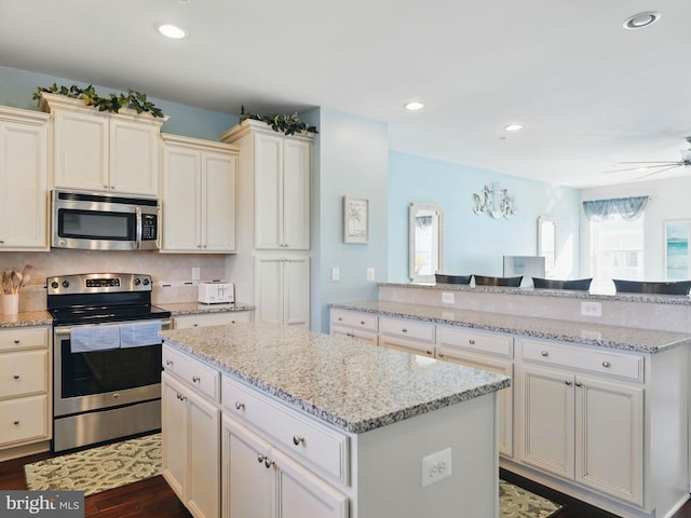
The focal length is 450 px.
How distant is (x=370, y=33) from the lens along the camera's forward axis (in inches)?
104

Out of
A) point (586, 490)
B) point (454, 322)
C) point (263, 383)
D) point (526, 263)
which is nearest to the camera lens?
point (263, 383)

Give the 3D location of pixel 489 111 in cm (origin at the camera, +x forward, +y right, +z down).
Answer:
(403, 130, -133)

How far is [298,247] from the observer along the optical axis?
12.9 ft

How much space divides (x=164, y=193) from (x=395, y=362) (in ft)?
8.69

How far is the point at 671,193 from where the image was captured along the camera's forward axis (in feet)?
23.7

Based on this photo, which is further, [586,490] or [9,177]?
[9,177]

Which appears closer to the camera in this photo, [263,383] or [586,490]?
[263,383]

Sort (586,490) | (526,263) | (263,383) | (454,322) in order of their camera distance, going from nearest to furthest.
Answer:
(263,383)
(586,490)
(454,322)
(526,263)

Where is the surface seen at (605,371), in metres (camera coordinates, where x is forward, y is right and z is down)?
(2.22, 1.29, 0.56)

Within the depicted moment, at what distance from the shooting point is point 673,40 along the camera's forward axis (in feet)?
8.73

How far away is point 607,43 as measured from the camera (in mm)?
2715

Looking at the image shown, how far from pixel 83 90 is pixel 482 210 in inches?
205

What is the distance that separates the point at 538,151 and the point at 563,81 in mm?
2346

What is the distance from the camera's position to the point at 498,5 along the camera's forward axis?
232 cm

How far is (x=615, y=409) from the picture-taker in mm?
2193

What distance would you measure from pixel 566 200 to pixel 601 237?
3.11 feet

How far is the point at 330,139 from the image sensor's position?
13.1 ft

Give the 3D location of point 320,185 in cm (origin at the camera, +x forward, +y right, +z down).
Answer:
(393, -22, -65)

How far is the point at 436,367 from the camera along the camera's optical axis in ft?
5.34

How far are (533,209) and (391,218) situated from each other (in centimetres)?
322

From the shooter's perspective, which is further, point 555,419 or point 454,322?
point 454,322

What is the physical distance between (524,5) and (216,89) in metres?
2.30
